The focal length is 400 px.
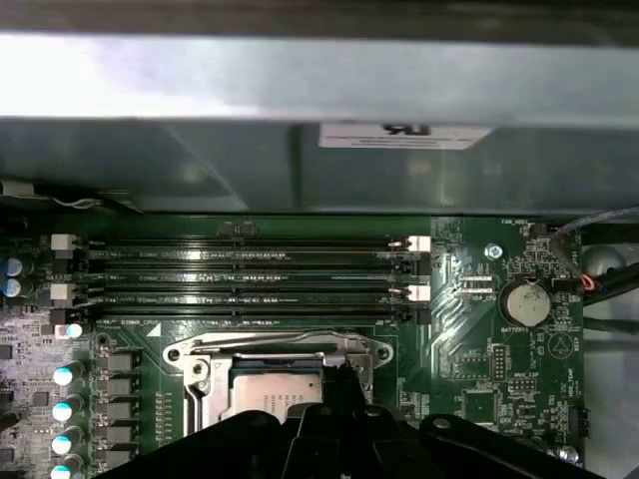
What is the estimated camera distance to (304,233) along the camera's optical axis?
0.588ft

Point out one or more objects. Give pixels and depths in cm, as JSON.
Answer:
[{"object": "green board", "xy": [478, 339], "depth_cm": 18.2}]

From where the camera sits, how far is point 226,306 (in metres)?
0.177

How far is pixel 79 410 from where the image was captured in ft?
0.567

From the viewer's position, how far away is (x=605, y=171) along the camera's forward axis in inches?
3.77

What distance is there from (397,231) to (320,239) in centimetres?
3.5

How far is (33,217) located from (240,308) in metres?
0.102

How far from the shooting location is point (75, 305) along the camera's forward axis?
0.163m

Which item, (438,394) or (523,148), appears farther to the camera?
(438,394)

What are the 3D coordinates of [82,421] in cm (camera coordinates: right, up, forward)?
(-10.5, -7.8, 17.4)

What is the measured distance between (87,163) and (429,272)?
5.05 inches

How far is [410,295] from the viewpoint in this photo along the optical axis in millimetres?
165

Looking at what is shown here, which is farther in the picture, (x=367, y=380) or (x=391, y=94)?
(x=367, y=380)

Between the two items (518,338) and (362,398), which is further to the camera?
(518,338)

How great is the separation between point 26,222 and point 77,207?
0.037 m

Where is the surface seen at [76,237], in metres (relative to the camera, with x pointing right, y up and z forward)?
(-0.100, 0.004, 0.162)

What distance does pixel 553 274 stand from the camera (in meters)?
0.185

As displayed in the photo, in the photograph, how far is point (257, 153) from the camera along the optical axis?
0.084m
